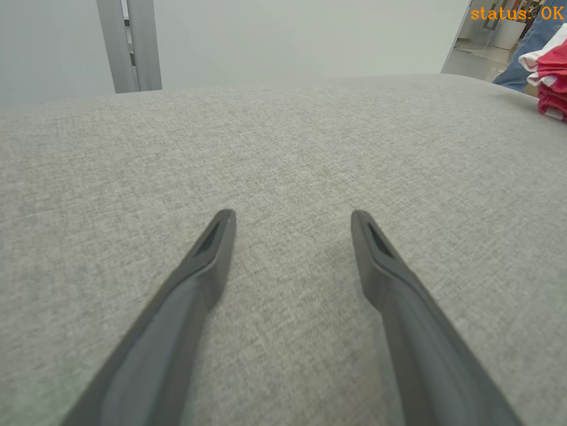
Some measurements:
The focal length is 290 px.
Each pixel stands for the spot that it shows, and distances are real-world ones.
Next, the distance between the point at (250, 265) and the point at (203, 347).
0.03 m.
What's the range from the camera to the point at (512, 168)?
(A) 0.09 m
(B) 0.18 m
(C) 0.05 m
B
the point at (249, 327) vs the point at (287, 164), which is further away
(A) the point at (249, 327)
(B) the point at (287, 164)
B
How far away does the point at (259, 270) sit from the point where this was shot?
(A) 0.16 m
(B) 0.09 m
B
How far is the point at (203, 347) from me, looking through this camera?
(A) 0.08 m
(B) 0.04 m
A
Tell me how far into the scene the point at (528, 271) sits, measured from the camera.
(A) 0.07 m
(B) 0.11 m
B
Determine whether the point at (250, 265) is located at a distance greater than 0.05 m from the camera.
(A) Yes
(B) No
A
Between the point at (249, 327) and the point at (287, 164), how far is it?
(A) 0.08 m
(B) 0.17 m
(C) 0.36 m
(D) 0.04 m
A
